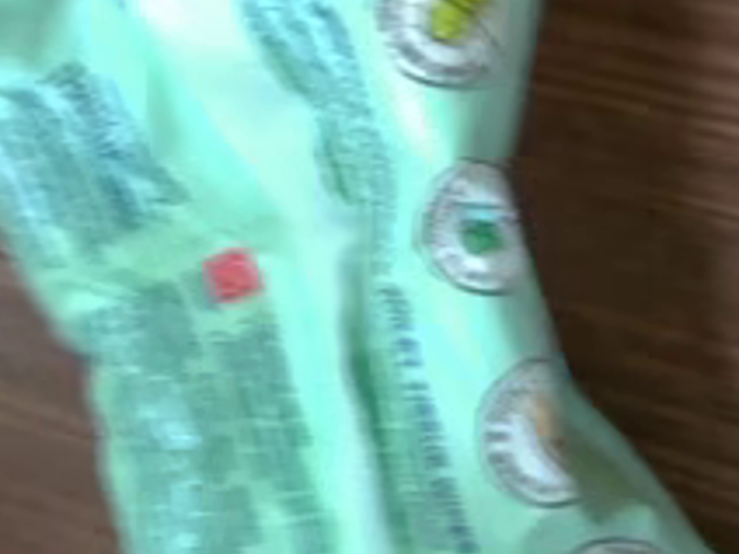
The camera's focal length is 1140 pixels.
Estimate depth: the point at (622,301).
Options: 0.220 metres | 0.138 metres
0.138 metres
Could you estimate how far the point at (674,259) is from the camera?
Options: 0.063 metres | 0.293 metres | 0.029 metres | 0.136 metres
0.136 metres
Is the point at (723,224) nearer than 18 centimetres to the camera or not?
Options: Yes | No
Yes
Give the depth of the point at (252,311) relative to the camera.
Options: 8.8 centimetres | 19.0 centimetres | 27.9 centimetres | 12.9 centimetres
12.9 centimetres
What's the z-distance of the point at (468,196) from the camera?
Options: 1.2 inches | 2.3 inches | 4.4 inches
4.4 inches
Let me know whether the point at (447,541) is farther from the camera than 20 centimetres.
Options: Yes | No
No
